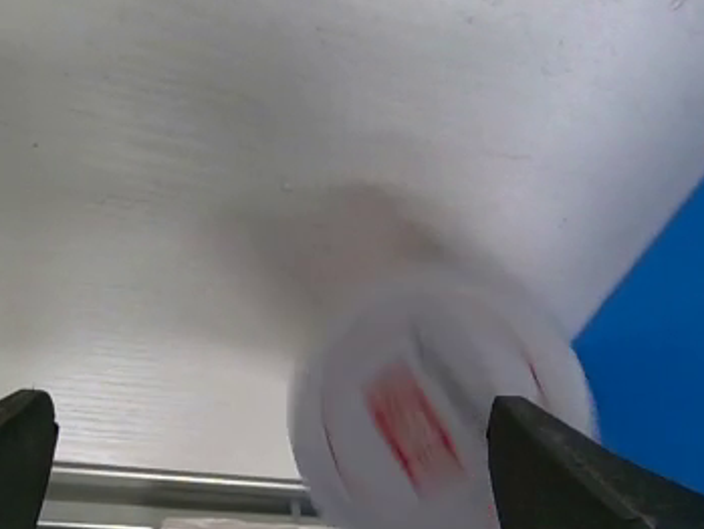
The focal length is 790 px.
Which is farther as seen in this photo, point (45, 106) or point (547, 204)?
point (547, 204)

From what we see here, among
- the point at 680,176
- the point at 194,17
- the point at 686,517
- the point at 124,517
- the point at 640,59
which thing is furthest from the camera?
the point at 124,517

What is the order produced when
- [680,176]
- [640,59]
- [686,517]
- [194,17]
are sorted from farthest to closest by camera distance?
[680,176] → [640,59] → [194,17] → [686,517]

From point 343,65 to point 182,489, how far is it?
18.3cm

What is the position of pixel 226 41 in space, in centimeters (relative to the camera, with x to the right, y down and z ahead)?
(-2.7, -4.8, 17.4)

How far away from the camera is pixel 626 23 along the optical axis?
187mm

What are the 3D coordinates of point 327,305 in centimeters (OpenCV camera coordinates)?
(-0.7, 1.3, 23.6)

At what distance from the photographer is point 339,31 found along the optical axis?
177 mm

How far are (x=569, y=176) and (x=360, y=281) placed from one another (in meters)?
0.064

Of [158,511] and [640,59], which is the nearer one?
[640,59]

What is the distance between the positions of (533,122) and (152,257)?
0.343ft

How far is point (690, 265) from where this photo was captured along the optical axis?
0.719ft

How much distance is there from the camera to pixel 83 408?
0.832ft

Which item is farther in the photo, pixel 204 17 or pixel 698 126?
pixel 698 126

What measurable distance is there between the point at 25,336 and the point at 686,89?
7.49 inches

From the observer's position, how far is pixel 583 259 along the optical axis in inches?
9.37

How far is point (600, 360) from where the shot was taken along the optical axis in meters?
0.246

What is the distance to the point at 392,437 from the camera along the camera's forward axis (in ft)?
0.634

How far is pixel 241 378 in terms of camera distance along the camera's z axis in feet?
0.832

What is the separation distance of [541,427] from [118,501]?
8.70 inches

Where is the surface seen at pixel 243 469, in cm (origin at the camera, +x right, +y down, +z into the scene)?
(-4.1, 7.7, 29.0)

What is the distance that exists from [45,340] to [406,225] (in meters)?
0.111

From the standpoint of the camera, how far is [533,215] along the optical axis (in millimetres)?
223
